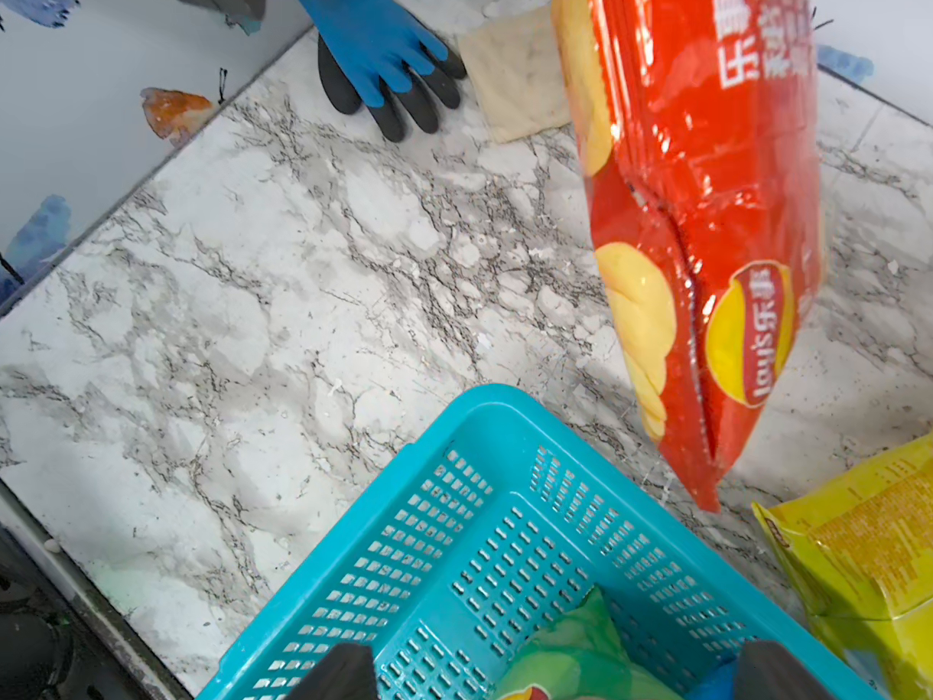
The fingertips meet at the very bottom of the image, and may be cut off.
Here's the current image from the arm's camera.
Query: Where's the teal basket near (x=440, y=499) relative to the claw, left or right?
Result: Left.
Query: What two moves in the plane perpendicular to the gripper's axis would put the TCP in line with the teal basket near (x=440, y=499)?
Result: Left by 0.065 m, down by 0.114 m.
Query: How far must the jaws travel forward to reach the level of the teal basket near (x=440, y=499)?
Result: About 0.191 m.
